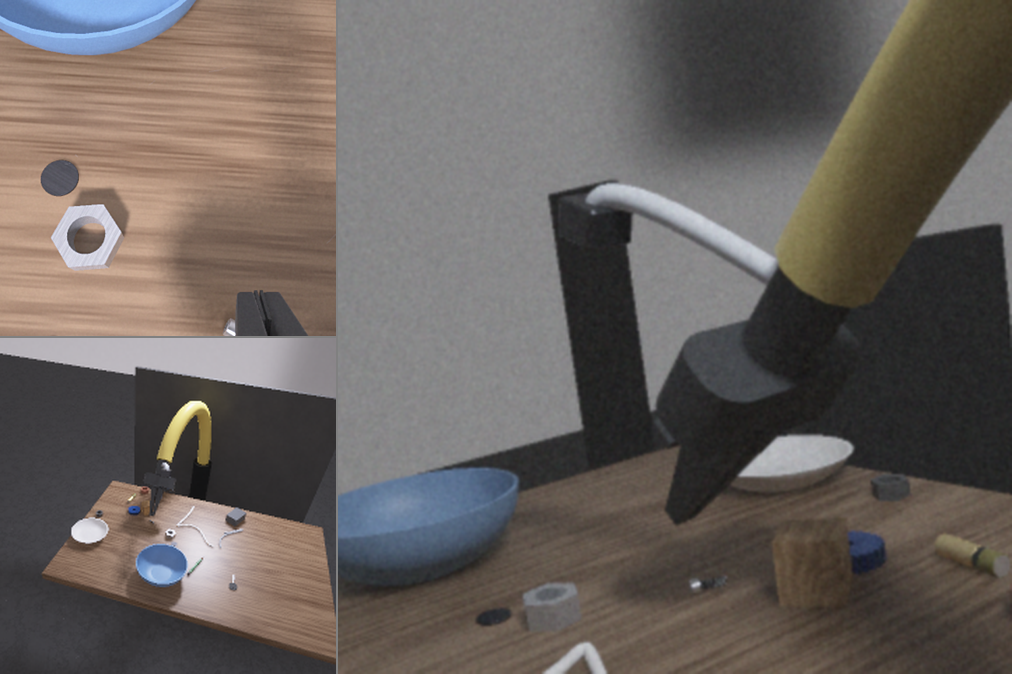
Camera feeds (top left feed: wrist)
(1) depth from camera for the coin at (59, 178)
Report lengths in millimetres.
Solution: 234 millimetres
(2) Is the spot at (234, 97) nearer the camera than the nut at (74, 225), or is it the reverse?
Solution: the nut at (74, 225)
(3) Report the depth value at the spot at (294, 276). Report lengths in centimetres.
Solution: 21.7 centimetres
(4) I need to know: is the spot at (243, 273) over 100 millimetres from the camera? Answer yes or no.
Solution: yes
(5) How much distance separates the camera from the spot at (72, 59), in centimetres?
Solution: 26.7 centimetres
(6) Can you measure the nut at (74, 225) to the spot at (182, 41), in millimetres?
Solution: 146 millimetres
